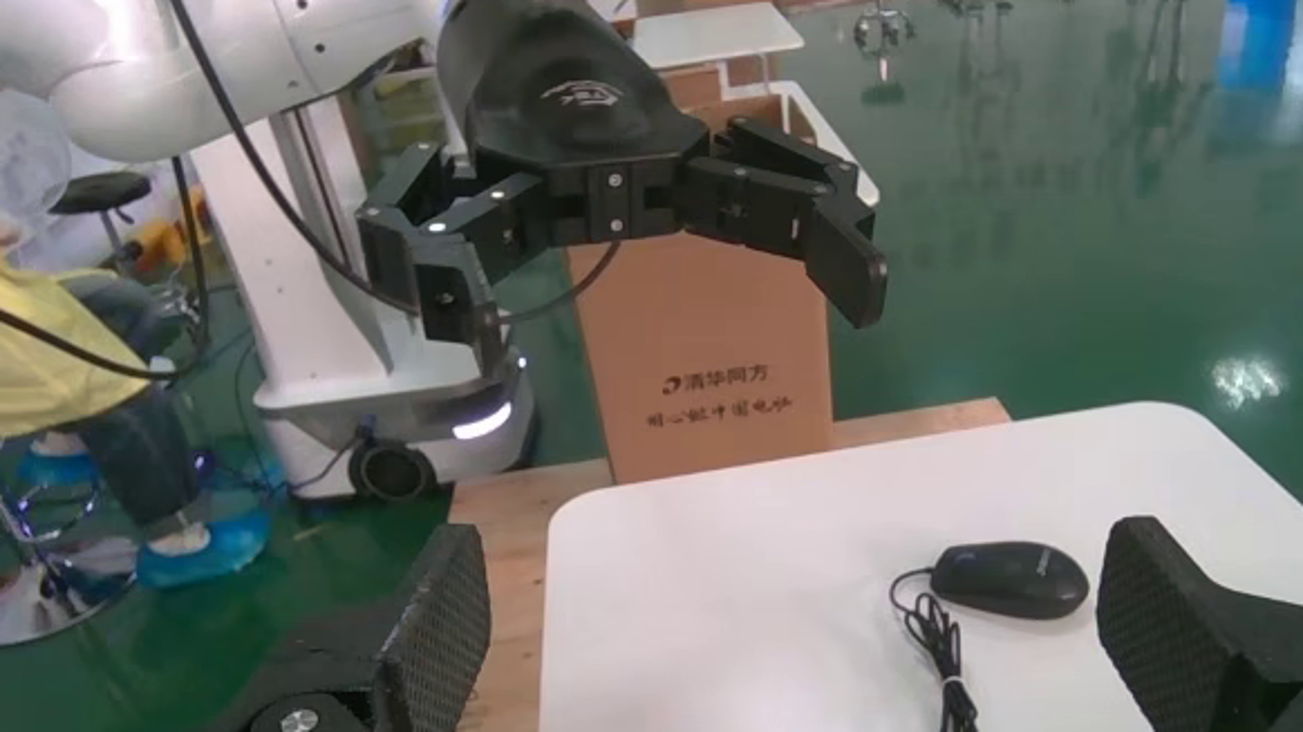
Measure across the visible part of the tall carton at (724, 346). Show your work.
True size: about 39.6 cm
Opposite edges: (592, 369), (826, 330)
Size in pixels = sqrt((826 - 592)^2 + (369 - 330)^2) = 237 px
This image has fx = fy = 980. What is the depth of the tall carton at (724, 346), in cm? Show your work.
Distance from the camera = focal length * true size / size in pixels = 980 * 39.6 / 237 = 163.7 cm
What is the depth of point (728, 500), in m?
0.822
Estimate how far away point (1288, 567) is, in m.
0.707
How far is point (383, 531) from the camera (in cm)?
246.7
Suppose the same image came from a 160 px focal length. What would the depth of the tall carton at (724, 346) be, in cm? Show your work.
Distance from the camera = focal length * true size / size in pixels = 160 * 39.6 / 237 = 26.7 cm
